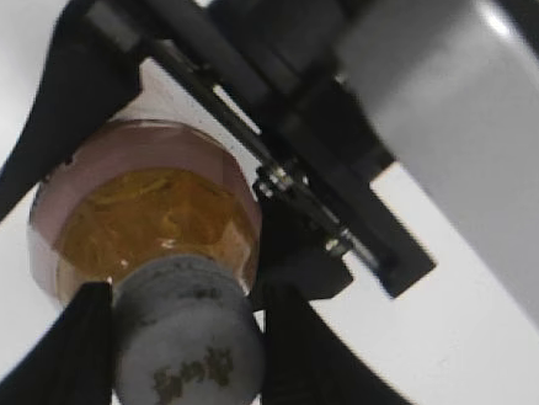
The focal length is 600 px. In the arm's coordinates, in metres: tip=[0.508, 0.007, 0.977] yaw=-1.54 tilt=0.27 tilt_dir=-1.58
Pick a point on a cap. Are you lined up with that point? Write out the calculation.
Cap: at (187, 361)
Spot straight below the gripper: (190, 335)
Error right in the image: about -0.005 m
Error up in the image: about 0.006 m, ignoring height (the point only appears below the landing spot because of the viewpoint)
Image right, in the arm's axes = (cos(yaw), sin(yaw)) = (cos(-1.54), sin(-1.54)) = (0.031, -1.000)
Image up, in the arm's axes = (-sin(yaw), cos(yaw)) = (1.000, 0.031)
Move = error right * image right + error up * image up = -0.005 * (0.031, -1.000) + 0.006 * (1.000, 0.031) = (0.006, 0.005) m
New position = tip + move = (0.508, 0.007) + (0.006, 0.005) = (0.514, 0.012) m
Length of the move = sqrt(0.006^2 + 0.005^2) = 0.008 m
Lined up (within 0.02 m)? 0.008 < 0.02, so yes
